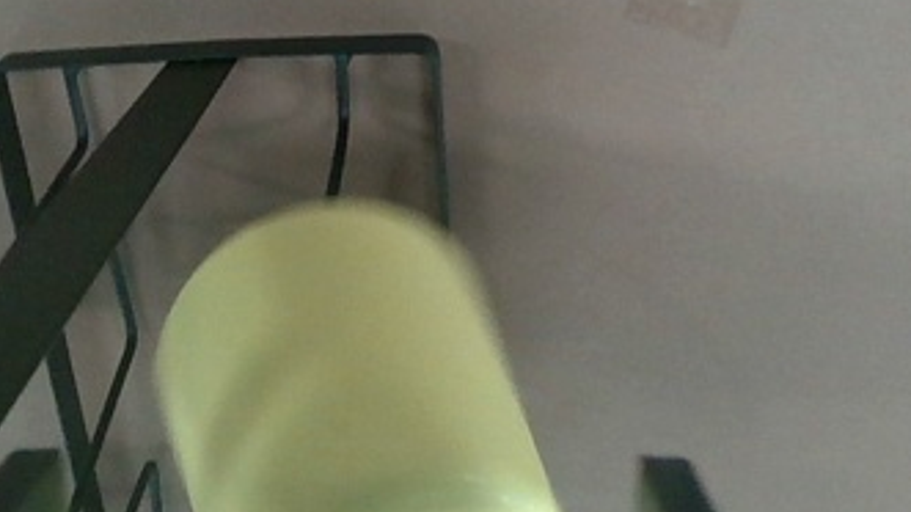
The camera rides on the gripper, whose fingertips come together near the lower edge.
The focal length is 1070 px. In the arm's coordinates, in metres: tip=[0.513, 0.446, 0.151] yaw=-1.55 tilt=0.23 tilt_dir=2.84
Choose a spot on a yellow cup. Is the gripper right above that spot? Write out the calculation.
Yellow cup: pixel (359, 461)
Going straight down, the gripper lands at: (362, 475)
Gap right in the image ≈ -0.001 m
Gap up in the image ≈ 0.000 m
Image right, in the arm's axes = (cos(yaw), sin(yaw)) = (cos(-1.55), sin(-1.55)) = (0.021, -1.000)
Image up, in the arm's axes = (-sin(yaw), cos(yaw)) = (1.000, 0.021)
Move = gap right * image right + gap up * image up = -0.001 * (0.021, -1.000) + 0.000 * (1.000, 0.021) = (0.000, 0.001) m
Goal = tip + move = (0.513, 0.446) + (0.000, 0.001) = (0.513, 0.447) m
Distance to move = sqrt(0.000^2 + 0.001^2) = 0.001 m
Lined up (within 0.02 m)? 0.001 < 0.02, so yes
